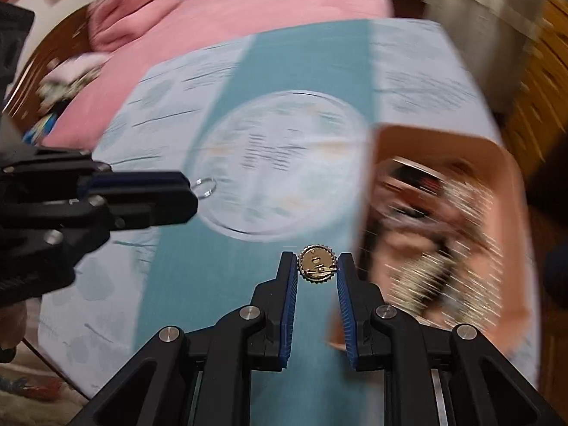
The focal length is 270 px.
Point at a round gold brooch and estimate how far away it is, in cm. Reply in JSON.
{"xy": [317, 267], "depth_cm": 12.7}
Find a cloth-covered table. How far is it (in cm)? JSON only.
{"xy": [217, 282], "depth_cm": 21.8}
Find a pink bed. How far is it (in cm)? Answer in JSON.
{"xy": [239, 13], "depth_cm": 90.9}
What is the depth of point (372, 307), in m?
0.08
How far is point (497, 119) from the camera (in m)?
1.03
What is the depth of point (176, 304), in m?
0.21
